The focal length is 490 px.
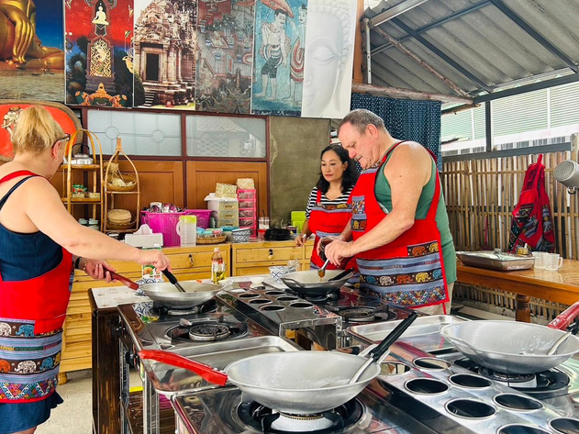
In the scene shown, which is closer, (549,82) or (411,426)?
(411,426)

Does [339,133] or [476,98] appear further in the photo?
[476,98]

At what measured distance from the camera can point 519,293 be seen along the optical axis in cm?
378

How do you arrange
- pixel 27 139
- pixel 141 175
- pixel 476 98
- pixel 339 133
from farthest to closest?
pixel 476 98, pixel 141 175, pixel 339 133, pixel 27 139

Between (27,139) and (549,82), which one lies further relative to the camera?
(549,82)

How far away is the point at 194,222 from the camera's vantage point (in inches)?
186

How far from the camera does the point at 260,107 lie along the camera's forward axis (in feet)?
18.0

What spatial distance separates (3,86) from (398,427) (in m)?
4.72

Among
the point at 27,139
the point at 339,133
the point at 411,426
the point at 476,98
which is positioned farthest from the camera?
the point at 476,98

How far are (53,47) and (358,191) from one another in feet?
11.6

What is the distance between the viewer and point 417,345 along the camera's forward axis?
1463 mm

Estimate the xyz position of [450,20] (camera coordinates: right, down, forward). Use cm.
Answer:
(183, -225, 563)

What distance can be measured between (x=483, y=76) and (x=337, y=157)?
3.41 metres

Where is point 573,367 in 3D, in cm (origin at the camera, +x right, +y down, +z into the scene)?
(73, 39, 128)

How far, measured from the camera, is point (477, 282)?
4.21 meters

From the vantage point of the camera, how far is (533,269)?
13.5 feet

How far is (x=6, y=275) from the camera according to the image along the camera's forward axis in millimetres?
1784

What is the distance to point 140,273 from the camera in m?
4.42

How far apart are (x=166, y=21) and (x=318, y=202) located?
8.55ft

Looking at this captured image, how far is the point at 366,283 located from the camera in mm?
2388

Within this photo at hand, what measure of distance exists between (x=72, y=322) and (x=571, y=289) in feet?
12.7

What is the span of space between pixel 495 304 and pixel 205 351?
217 inches

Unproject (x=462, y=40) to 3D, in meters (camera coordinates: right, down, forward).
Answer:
(2.04, -2.08, 5.81)
